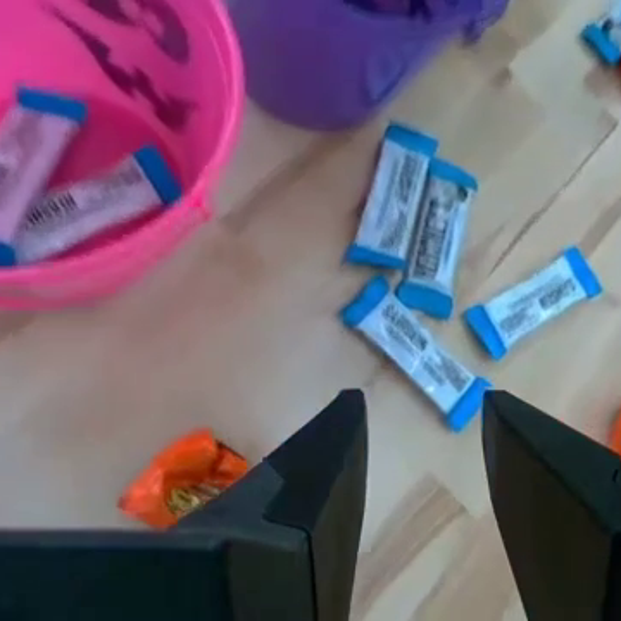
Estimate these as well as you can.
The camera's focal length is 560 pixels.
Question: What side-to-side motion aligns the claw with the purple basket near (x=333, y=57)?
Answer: left by 29mm

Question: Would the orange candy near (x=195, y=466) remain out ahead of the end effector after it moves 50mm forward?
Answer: yes

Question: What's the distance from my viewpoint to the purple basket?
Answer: 245mm

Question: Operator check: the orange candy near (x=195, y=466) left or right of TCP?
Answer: left

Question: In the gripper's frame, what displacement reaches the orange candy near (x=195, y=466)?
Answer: left by 94mm, down by 98mm, forward by 121mm

